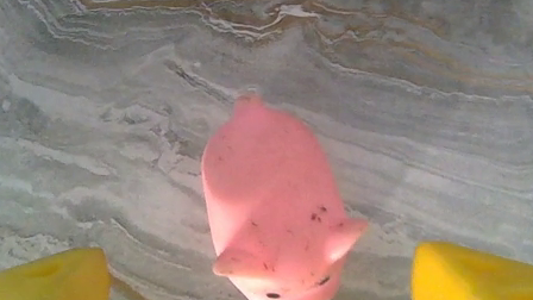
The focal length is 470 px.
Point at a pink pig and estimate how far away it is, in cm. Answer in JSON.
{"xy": [274, 213], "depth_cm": 9.8}
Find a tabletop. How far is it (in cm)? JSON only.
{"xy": [482, 23], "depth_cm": 13.6}
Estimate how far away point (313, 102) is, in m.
0.129
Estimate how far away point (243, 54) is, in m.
0.132
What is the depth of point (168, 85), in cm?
12.9
